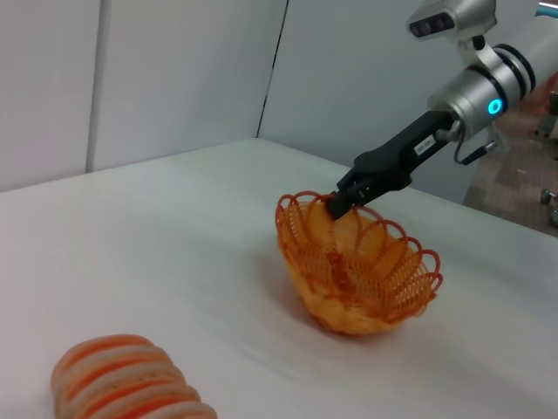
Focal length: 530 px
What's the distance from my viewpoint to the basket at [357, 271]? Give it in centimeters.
about 45.8 centimeters

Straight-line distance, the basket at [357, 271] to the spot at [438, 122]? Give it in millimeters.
about 145 millimeters

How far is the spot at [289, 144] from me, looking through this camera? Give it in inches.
about 36.1 inches

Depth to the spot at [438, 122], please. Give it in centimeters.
about 45.9 centimeters

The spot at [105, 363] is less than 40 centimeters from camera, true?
yes

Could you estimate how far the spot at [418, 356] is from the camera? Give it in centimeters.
about 38.5 centimeters

